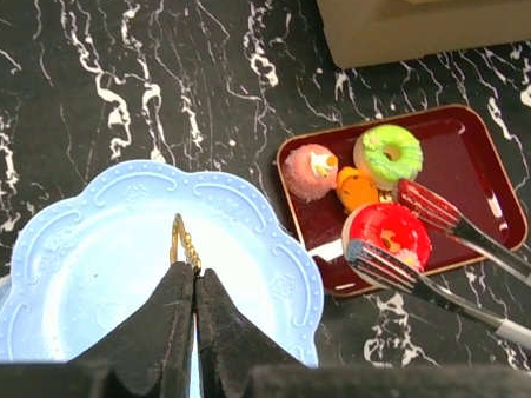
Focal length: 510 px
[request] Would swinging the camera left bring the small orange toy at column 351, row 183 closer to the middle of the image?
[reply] No
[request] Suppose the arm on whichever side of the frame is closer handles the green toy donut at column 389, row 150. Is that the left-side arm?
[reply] No
